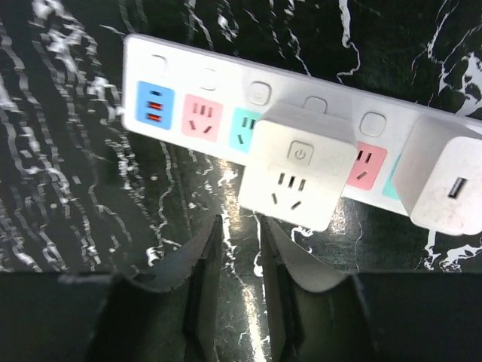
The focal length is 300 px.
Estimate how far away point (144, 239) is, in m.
0.343
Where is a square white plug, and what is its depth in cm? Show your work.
Position in the image: (297, 170)
Endpoints: (250, 149), (347, 179)
Size in the image = sqrt((347 - 250)**2 + (179 - 149)**2) = 102 px
Real size ~ 5.7 cm
Distance = focal length * real size / size in the image = 300 * 5.7 / 102 = 16.8 cm
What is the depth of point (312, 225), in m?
0.182
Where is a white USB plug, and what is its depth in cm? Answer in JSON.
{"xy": [443, 181], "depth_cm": 15.5}
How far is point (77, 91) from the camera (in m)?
0.292
